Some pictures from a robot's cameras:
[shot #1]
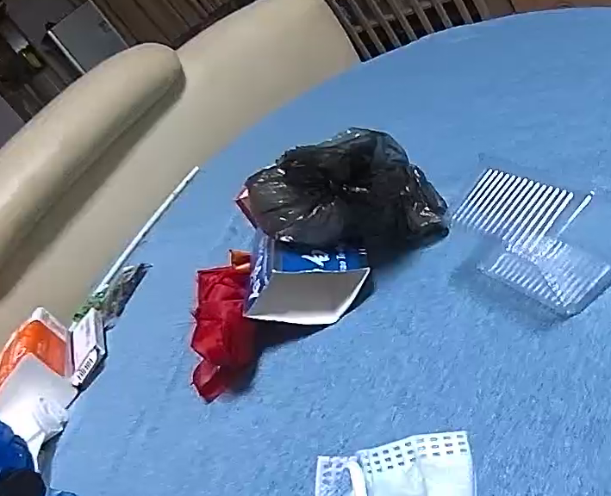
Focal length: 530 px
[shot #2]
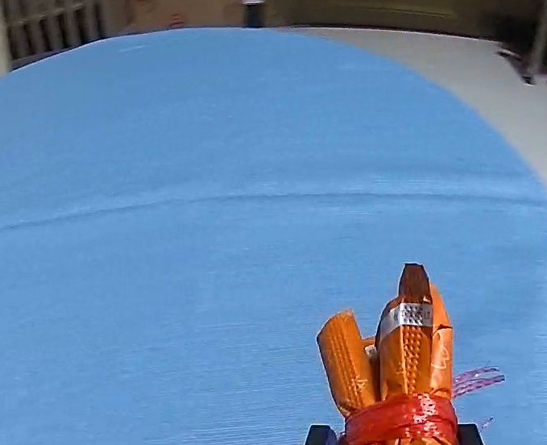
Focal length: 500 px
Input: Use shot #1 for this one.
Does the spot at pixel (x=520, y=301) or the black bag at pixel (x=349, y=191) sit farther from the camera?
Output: black bag at pixel (x=349, y=191)
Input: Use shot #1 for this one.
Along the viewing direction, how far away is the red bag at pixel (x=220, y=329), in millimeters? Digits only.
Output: 296
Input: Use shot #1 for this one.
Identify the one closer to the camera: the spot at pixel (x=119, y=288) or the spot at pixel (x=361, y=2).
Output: spot at pixel (x=119, y=288)
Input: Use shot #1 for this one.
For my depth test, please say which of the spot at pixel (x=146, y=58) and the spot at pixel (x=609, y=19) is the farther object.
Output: spot at pixel (x=146, y=58)
